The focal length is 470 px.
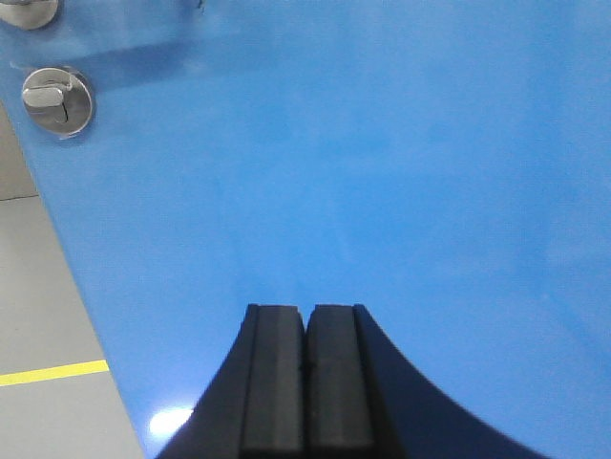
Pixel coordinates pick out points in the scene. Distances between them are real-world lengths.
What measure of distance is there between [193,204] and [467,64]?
258mm

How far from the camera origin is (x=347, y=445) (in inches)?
2.97

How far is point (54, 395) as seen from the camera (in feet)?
4.780

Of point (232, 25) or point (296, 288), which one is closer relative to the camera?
point (232, 25)

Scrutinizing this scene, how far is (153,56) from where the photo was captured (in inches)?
14.24

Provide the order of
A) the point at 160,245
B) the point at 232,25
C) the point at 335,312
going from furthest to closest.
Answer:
the point at 160,245 → the point at 232,25 → the point at 335,312

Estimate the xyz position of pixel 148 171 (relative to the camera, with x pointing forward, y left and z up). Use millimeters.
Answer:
(400, 131, 35)

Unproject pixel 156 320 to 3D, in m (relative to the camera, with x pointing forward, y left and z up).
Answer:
(0.468, 0.146, -0.106)

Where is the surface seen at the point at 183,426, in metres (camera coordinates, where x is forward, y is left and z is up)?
(0.077, 0.019, -0.034)

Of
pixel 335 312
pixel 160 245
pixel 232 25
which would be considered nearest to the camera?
pixel 335 312

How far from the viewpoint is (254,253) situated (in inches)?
17.44

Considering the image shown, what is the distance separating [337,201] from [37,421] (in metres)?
1.376

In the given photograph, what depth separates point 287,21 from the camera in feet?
1.179

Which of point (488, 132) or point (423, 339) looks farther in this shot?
point (423, 339)

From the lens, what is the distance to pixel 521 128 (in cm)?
41.4

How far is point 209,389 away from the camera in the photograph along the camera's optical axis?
0.086 m

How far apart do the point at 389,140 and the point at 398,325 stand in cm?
20.3

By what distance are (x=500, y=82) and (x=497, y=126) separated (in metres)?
0.037

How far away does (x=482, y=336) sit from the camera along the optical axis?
511mm

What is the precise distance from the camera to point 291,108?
387 millimetres

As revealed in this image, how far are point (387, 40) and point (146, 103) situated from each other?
19.6 cm

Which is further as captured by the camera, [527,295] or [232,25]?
[527,295]

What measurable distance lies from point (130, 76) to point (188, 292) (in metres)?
0.204
